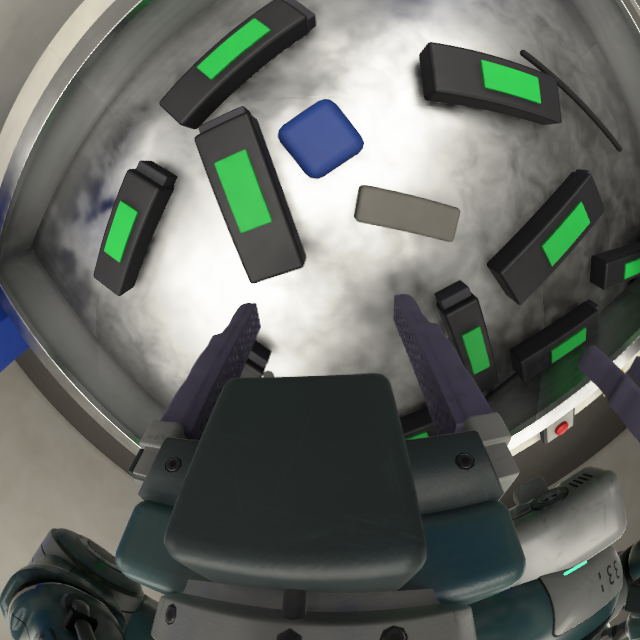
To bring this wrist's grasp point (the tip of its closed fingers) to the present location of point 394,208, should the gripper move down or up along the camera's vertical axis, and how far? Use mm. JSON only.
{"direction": "up", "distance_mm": 136}

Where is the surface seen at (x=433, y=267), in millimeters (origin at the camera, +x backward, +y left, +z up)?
(-407, -174, 80)

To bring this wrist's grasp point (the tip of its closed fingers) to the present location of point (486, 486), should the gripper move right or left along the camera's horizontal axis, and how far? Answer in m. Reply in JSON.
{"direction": "right", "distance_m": 0.031}

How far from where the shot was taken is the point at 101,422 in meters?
0.428

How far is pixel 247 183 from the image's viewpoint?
1.016 ft

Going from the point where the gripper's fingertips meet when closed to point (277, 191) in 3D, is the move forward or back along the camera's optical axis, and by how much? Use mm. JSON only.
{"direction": "forward", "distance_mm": 154}

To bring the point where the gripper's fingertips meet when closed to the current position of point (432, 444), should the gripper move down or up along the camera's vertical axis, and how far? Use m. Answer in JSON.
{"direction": "down", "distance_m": 0.034}

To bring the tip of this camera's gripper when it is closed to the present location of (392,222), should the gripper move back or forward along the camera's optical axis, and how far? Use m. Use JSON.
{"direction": "forward", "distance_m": 0.174}

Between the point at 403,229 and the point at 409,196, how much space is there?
44 mm

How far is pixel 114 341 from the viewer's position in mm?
492

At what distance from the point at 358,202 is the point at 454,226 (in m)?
0.134

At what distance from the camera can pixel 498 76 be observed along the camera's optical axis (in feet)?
0.724

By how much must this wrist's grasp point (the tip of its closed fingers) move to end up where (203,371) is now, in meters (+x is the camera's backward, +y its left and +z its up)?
(0.062, 0.050, -0.026)

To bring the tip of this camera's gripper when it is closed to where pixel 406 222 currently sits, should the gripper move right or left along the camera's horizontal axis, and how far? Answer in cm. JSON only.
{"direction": "right", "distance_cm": 10.8}

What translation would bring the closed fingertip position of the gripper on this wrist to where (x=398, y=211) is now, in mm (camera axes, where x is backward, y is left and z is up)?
(-167, -97, 133)

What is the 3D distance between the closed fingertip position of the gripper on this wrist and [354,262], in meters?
0.258

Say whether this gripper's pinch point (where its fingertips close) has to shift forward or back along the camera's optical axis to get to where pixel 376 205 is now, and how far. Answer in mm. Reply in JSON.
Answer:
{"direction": "forward", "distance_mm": 165}

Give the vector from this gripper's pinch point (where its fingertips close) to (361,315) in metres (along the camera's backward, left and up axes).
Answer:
(-0.280, -0.062, 0.002)

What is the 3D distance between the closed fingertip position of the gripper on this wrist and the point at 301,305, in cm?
27.7
